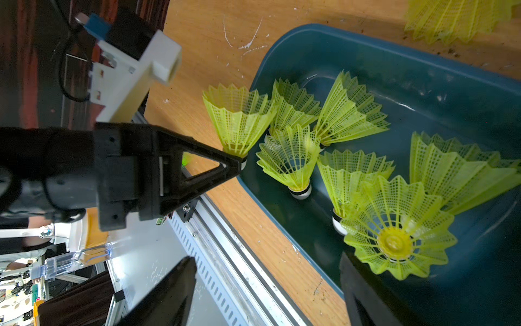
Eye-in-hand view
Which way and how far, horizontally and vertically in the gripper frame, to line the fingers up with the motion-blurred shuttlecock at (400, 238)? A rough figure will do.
You'd move 12 centimetres to the right and 3 centimetres down.
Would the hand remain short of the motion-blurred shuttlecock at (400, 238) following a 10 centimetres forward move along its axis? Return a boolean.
False
